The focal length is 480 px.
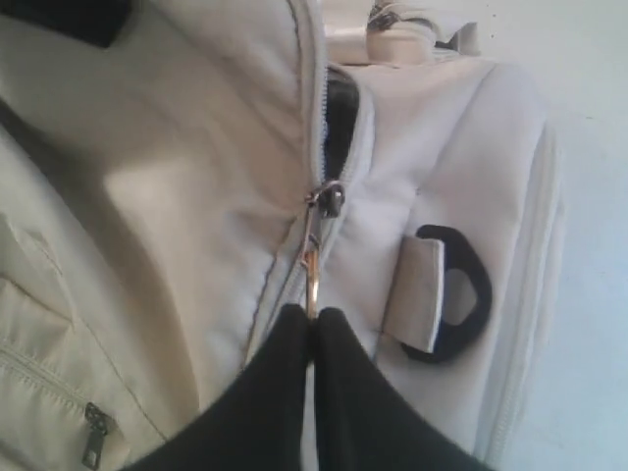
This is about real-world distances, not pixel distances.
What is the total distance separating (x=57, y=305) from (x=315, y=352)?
0.764ft

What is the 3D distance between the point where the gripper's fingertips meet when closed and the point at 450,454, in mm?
59

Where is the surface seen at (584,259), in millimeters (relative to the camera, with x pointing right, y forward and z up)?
(210, 378, -34)

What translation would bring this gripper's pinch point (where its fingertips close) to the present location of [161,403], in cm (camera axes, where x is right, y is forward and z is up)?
(-7.7, 12.9, -6.4)

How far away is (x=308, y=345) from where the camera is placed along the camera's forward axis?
0.327 ft

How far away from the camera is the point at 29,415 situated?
11.08 inches

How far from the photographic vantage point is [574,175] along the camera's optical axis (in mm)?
401

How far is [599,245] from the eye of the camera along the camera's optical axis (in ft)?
1.251

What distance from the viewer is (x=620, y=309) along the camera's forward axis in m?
0.365

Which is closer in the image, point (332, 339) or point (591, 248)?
point (332, 339)

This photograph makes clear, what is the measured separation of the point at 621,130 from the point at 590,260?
0.122 m

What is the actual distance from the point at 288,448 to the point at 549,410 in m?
0.343

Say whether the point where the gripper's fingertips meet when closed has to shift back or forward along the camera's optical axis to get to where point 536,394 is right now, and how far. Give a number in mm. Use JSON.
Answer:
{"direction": "forward", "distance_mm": 226}

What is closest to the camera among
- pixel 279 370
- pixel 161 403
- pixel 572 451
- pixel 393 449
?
pixel 393 449

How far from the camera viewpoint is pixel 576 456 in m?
0.333

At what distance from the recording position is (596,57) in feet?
1.436

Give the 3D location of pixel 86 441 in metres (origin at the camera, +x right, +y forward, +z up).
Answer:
(-0.128, 0.277, -0.128)

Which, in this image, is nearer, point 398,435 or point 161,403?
point 398,435

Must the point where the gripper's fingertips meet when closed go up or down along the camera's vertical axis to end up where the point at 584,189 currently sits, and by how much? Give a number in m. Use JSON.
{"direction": "up", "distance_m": 0.053}

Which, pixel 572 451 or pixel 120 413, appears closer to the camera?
pixel 120 413

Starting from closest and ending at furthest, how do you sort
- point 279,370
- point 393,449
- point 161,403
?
point 393,449
point 279,370
point 161,403

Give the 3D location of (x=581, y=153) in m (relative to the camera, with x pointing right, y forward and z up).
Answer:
(0.224, 0.407, 0.051)

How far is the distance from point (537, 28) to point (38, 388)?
0.482 metres

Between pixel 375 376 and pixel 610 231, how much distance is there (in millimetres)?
375

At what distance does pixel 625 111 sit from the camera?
0.420 m

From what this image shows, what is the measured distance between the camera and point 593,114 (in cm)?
41.9

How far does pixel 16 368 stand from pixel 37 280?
0.055m
